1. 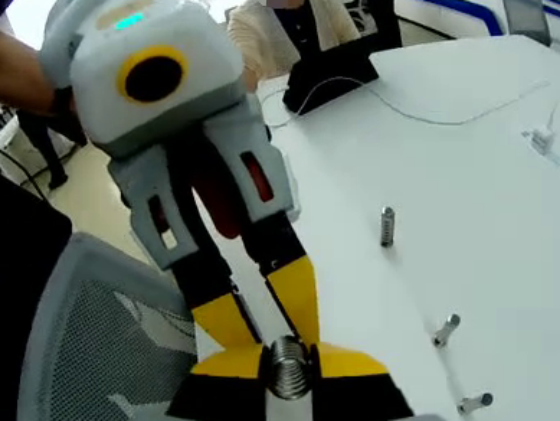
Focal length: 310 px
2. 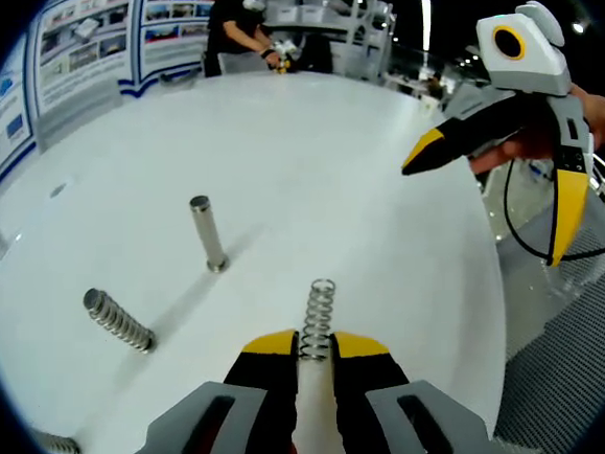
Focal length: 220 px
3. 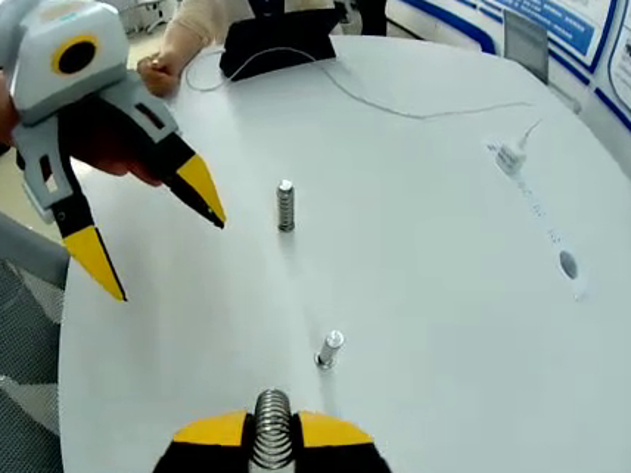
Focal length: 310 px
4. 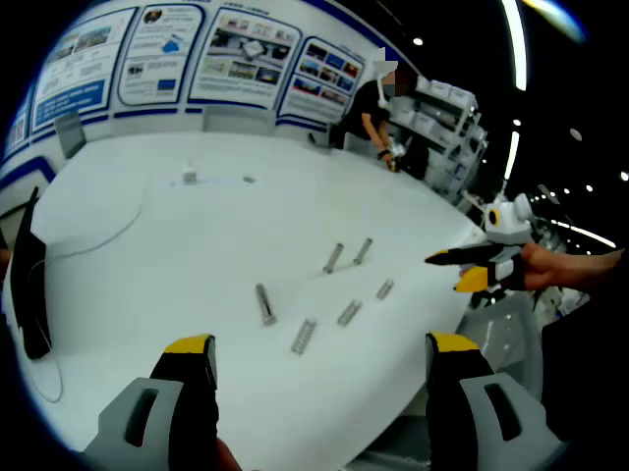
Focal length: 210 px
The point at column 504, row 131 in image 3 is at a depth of 458 millimeters.
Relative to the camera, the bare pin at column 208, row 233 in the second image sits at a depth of 119 millimeters.
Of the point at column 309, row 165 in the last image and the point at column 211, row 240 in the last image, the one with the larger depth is the point at column 309, row 165 in the last image.
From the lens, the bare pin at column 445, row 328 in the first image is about 216 millimeters away.
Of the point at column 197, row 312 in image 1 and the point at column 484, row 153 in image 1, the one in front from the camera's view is the point at column 197, row 312 in image 1.
